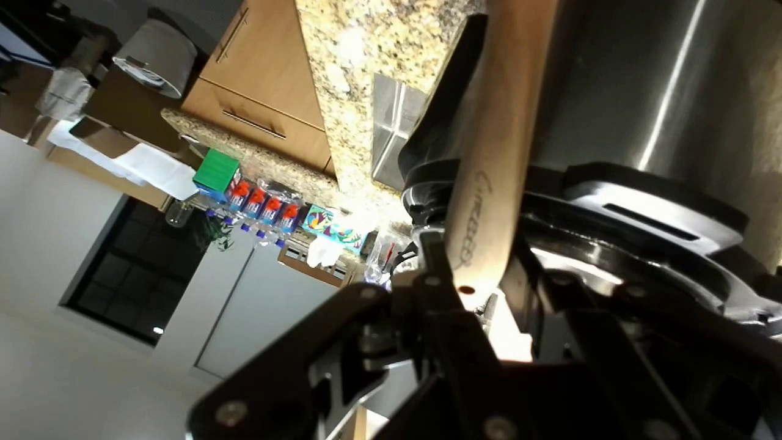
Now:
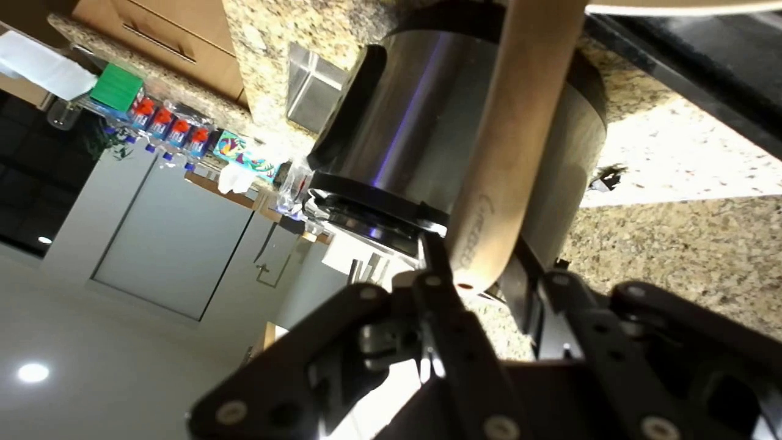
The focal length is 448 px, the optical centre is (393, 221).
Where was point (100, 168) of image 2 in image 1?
[206, 260]
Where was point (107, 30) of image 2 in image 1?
[209, 117]
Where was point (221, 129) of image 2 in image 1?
[309, 204]
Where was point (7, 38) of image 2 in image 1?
[137, 150]
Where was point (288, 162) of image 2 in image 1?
[374, 232]
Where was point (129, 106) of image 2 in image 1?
[226, 187]
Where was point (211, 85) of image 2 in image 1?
[300, 158]
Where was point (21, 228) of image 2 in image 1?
[139, 319]
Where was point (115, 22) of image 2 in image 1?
[216, 110]
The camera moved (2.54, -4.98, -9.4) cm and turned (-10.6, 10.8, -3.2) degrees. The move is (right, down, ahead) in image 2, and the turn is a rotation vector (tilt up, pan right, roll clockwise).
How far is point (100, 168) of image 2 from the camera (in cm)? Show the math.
Match in image 1: (206, 260)
Lens distortion: small
Without the rotation = (206, 260) rotated by (10.6, -10.8, 3.2) degrees = (96, 162)
Parallax in y = 162 − 168 = -6 px, too small to triangulate
Depth ≈ 460.8 cm
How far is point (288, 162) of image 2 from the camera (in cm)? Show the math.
Match in image 1: (374, 232)
Lens distortion: small
Without the rotation = (374, 232) rotated by (10.6, -10.8, 3.2) degrees = (288, 144)
Parallax in y = 144 − 162 = -18 px
Pixels from centre = 144 − 221 = -77 px
Depth = (focal length × move down − pixels from centre × move ahead) / parallax = (448 × (-4.98) − (-77) × (-9.4)) / (-18) = (-2231.04 − 723.8) / (-18) = -2954.84 / (-18) = 164.2 cm
